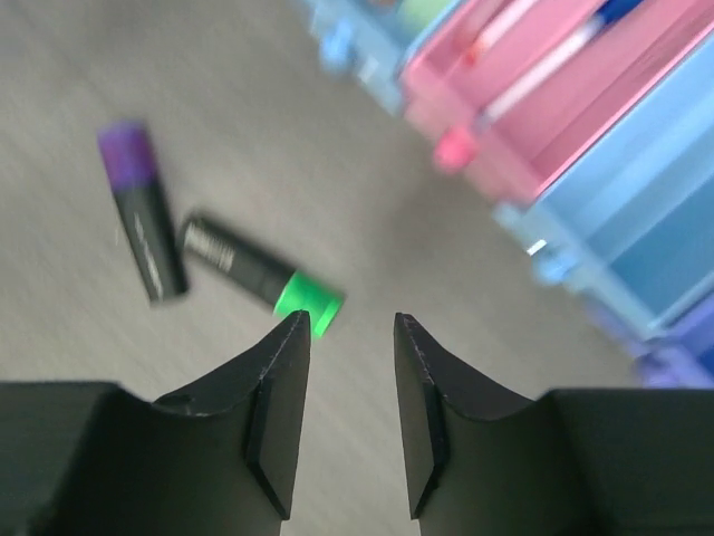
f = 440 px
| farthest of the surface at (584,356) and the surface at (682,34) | The surface at (584,356). |
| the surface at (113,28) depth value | 10 inches. |
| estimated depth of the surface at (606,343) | 10 inches. |
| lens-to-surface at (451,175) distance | 9 inches. |
